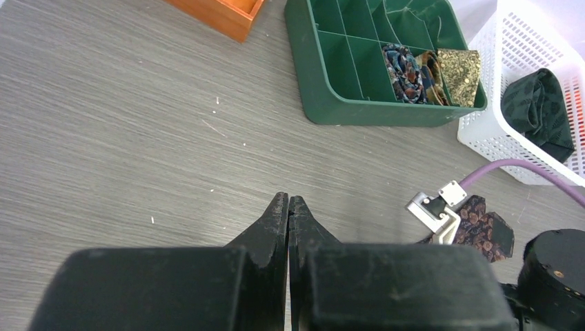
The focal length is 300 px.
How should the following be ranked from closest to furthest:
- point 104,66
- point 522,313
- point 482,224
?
point 522,313
point 104,66
point 482,224

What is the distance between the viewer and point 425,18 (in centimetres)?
54.5

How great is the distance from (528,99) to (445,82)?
252mm

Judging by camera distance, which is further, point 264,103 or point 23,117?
point 264,103

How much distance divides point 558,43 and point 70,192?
0.893 metres

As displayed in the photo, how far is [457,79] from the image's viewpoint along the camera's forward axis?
0.472m

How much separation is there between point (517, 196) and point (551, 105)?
0.725 feet

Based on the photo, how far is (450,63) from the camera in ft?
1.545

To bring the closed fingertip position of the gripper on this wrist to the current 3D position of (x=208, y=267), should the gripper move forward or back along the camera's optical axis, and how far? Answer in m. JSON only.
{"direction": "back", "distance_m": 0.117}

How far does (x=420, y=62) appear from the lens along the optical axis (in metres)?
0.451

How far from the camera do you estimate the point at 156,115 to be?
0.345m

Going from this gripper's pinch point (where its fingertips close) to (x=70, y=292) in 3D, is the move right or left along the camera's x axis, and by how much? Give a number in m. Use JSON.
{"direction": "left", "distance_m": 0.021}

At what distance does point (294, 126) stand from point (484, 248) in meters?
0.373

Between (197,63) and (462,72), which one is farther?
(462,72)

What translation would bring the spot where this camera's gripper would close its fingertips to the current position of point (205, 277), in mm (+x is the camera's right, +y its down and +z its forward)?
(-7, -6, -117)

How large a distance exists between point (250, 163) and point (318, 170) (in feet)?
0.311

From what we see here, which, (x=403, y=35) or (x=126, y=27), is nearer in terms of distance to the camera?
(x=126, y=27)

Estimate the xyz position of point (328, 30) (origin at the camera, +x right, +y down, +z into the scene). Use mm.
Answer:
(53, -203, 441)

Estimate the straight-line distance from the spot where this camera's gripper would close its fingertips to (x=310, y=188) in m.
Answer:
0.247

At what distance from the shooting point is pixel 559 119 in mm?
584

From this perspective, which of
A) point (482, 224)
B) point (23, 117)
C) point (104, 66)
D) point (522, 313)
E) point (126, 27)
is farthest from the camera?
point (482, 224)

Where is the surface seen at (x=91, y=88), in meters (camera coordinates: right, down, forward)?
(-0.222, -0.087, 0.326)

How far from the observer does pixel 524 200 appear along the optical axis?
1.877ft

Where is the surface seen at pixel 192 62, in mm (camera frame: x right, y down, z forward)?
(-129, -136, 384)

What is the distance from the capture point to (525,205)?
56.7 centimetres

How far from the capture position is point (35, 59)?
31.3cm

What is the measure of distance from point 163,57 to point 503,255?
605mm
